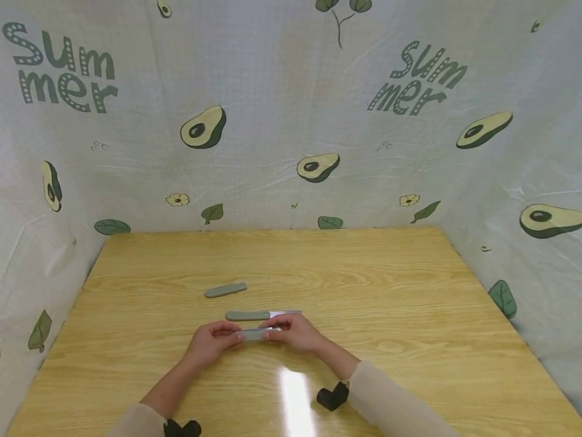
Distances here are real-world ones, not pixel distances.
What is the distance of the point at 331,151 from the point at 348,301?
395mm

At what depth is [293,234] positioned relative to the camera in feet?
2.745

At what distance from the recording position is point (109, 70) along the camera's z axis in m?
0.434

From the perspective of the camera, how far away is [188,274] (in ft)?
2.277

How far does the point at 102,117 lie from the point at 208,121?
0.637 ft

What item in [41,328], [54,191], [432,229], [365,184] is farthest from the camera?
[432,229]

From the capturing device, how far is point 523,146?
0.614 m

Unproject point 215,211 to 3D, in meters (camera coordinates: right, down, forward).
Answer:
(-0.208, -0.022, 0.747)

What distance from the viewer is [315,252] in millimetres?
780

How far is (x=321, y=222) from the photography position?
826 mm

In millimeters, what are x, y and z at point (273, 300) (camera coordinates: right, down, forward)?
(-43, 217, 658)

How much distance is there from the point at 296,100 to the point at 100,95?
350 mm

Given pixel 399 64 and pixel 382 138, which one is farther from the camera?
pixel 382 138

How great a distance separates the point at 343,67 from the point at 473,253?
0.623 metres

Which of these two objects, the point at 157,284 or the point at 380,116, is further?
the point at 157,284

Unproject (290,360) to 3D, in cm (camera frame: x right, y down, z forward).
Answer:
(-0.3, 31.7, 56.0)

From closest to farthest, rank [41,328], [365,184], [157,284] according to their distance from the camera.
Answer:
1. [41,328]
2. [157,284]
3. [365,184]

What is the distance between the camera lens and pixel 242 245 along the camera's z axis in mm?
782

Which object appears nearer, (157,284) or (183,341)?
(183,341)

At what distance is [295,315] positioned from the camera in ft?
1.816

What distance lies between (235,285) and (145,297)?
8.34 inches

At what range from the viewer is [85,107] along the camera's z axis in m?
0.474

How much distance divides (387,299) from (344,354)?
260 millimetres
